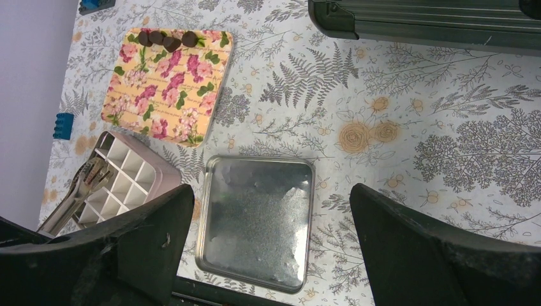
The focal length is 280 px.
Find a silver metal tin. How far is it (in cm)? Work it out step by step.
Location: (258, 194)
Edge pixels: (249, 282), (262, 157)
Size in pixels = sqrt((262 - 249)^2 + (282 - 157)^2) = 126 px
Real size: about 18.7 cm
Depth = focal length * real size / size in pixels = 280 * 18.7 / 126 = 41.6 cm
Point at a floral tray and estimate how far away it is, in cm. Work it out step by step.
Location: (166, 84)
Edge pixels: (151, 135), (181, 30)
Size in pixels = sqrt((181 - 151)^2 + (135 - 30)^2) = 109 px
Real size: about 21.3 cm
Depth = focal length * real size / size in pixels = 280 * 21.3 / 109 = 54.7 cm
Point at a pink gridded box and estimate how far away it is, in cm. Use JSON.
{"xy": [145, 178], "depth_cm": 46.8}
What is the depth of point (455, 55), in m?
0.340
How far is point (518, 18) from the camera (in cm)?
17.8
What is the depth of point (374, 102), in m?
0.372
